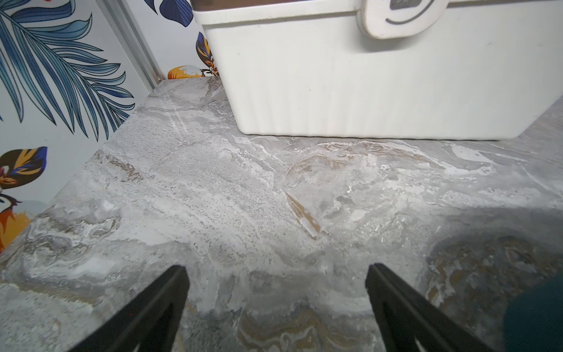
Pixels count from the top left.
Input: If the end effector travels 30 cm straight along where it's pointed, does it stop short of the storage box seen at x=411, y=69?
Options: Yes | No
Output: No
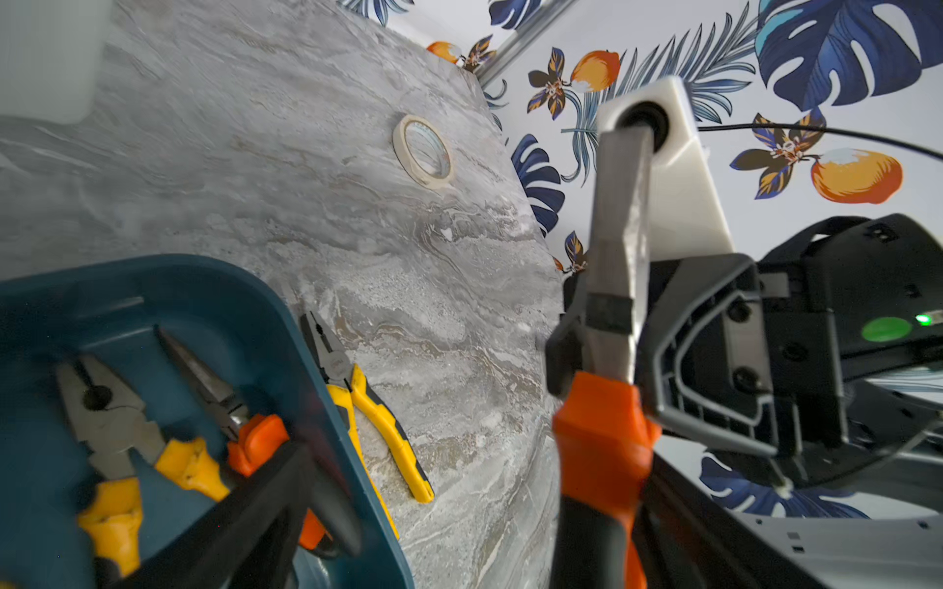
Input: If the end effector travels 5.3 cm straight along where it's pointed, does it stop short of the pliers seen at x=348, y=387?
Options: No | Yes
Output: Yes
